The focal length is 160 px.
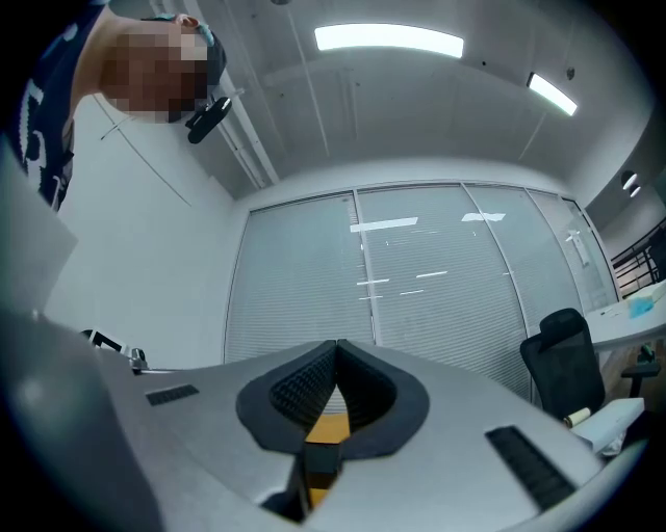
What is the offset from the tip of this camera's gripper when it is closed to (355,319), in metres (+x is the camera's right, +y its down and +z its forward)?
(0.128, 0.281, 0.804)

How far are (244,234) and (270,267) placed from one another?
0.496 m

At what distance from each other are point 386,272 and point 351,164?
3.976ft

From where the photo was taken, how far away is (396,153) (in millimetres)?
1484

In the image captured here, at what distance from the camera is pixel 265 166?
135.8 cm

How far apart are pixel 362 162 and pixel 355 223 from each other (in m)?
0.820

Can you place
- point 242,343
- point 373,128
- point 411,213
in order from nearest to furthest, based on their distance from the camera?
1. point 242,343
2. point 411,213
3. point 373,128

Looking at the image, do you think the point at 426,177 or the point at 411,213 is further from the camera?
the point at 426,177

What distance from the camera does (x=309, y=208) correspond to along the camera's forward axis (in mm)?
1322

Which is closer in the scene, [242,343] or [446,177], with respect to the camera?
[242,343]

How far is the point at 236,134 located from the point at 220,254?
1.111 metres

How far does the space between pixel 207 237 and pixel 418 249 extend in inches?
67.50

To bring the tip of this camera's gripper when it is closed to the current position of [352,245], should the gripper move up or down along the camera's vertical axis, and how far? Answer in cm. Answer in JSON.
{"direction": "up", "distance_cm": 18.4}

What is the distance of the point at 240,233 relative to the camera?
51.83 inches

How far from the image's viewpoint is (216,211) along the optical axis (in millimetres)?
1281

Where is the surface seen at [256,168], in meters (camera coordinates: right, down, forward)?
(-0.807, -0.979, 1.372)

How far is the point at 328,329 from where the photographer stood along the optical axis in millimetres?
908

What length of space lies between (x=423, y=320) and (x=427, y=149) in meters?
1.920

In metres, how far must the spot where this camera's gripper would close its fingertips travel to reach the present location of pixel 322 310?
0.892

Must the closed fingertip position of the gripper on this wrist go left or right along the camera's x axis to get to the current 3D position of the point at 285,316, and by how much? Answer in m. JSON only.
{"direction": "left", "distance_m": 0.318}

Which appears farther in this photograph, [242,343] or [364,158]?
[364,158]

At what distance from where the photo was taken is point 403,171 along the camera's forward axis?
1336mm

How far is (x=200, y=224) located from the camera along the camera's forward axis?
3.560 ft

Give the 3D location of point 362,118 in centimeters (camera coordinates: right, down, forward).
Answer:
(35.2, -186.7, 157.8)

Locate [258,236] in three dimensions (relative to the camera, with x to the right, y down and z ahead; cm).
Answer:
(-67.0, -24.3, 128.7)

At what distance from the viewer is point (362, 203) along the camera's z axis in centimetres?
125.5

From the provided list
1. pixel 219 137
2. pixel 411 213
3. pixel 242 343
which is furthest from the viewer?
pixel 219 137
